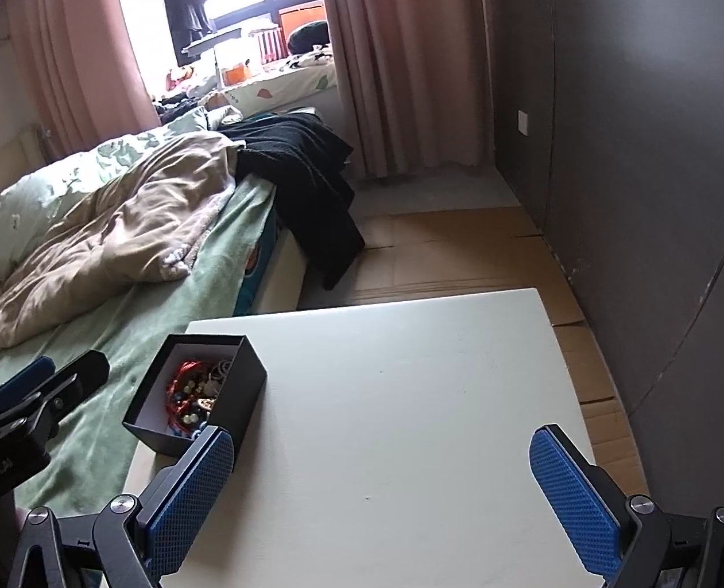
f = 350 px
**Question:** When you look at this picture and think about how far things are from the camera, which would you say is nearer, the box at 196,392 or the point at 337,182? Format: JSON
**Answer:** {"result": "box at 196,392"}

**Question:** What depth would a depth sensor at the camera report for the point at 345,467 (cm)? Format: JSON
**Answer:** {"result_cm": 26.1}

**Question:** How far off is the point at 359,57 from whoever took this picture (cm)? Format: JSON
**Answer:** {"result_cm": 126.7}

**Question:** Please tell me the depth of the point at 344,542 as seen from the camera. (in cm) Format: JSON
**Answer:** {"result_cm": 21.3}

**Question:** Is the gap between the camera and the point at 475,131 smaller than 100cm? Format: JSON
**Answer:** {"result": false}

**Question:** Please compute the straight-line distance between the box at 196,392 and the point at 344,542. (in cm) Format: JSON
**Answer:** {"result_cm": 20.3}

